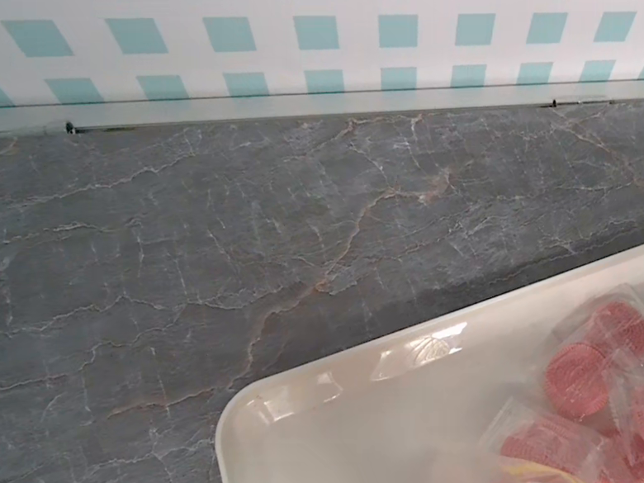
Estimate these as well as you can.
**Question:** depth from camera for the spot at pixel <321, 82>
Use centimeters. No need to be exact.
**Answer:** 48

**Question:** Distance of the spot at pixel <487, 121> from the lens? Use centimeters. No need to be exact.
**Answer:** 43

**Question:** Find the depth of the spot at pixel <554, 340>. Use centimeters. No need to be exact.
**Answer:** 35

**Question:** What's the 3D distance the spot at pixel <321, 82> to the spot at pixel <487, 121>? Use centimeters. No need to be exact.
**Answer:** 14

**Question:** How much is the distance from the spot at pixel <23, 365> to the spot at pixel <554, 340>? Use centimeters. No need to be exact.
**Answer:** 33

